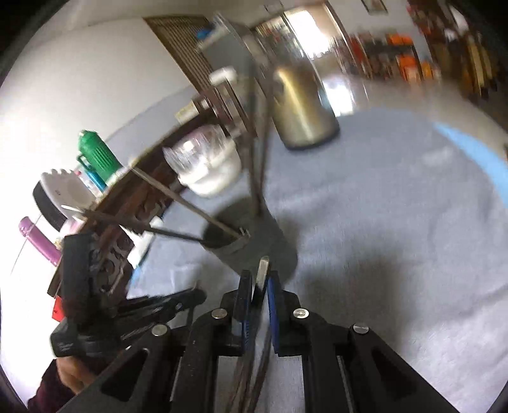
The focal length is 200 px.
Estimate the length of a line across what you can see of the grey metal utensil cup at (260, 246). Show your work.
Real span ≈ 11.5 cm
Endpoints: (218, 213), (293, 272)
Apparent span = √((293 - 218)² + (272 - 213)²) = 95 px
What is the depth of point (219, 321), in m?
0.073
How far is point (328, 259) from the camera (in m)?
0.228
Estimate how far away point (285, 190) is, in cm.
36.2
